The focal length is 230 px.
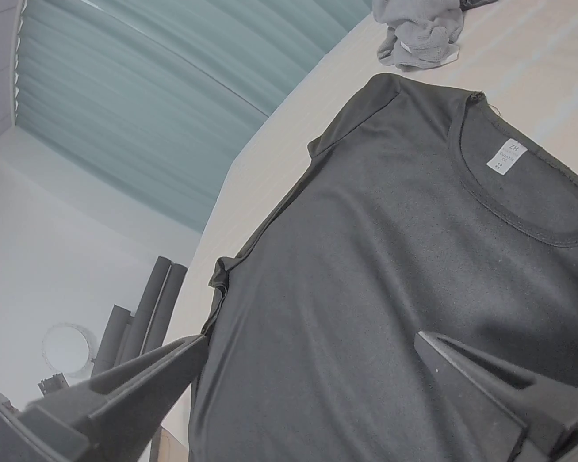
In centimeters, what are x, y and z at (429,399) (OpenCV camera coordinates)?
(8.7, 10.8, 11.0)

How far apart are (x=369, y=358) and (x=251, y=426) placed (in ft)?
0.604

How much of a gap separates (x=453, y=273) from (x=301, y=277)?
0.583ft

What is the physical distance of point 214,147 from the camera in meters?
1.786

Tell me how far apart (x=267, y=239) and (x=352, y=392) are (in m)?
0.297

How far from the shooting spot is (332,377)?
0.178m

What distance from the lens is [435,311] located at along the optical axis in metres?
0.136

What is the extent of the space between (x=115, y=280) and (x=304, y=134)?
2309mm

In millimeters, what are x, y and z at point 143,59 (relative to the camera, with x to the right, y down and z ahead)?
(-1055, -1196, 1228)

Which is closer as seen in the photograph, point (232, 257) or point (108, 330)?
point (232, 257)

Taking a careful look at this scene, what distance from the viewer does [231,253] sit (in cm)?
55.7

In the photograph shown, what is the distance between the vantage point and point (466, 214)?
0.477 ft

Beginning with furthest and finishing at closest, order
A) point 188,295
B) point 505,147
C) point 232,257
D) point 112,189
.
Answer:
point 112,189 → point 188,295 → point 232,257 → point 505,147

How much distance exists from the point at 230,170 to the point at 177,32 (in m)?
1.017

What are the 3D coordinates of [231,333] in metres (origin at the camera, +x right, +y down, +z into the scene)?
(-0.098, 0.170, 0.361)

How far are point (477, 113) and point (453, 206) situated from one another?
104 millimetres

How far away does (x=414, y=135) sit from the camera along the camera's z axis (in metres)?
0.222

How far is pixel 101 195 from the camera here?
205.4 cm

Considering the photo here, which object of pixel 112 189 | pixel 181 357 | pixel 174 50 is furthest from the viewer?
pixel 112 189

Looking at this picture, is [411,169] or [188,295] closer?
[411,169]

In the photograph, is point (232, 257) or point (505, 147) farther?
point (232, 257)

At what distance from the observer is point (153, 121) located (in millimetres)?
1607

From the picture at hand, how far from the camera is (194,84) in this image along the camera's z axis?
1393 mm
